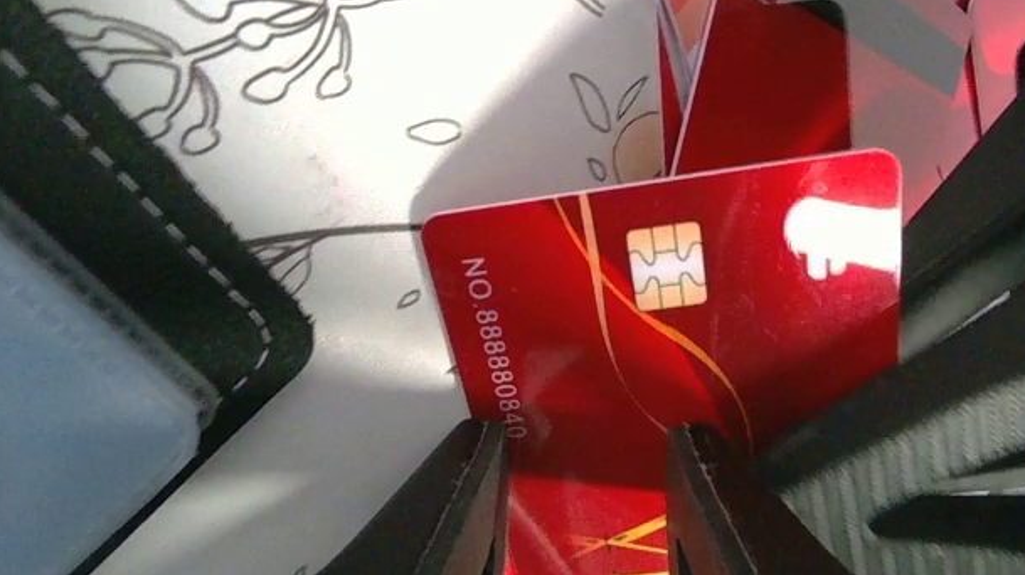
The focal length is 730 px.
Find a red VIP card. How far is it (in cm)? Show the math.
Location: (658, 305)
Opposite edges: (478, 418), (896, 355)
Span in the image = √((896 - 478)² + (418 - 355)²) = 423 px
Actual span ≈ 5.2 cm
Distance from the camera = focal length · actual span / span in the image = 730 · 5.2 / 423 = 9.0 cm
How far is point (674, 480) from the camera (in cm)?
8.7
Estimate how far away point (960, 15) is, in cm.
15.7
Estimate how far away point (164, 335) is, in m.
0.06
